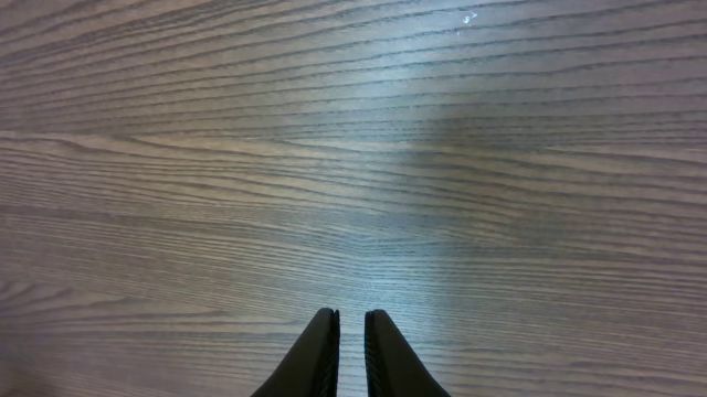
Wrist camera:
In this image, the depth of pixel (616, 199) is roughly 0.233 metres.
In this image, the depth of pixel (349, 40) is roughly 0.237 metres.
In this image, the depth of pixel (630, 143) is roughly 0.221 metres.
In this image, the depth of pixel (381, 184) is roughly 0.264 metres.
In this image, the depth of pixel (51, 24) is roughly 0.280 metres.
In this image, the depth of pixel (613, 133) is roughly 0.221 metres.
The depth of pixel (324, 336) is 0.074 metres.
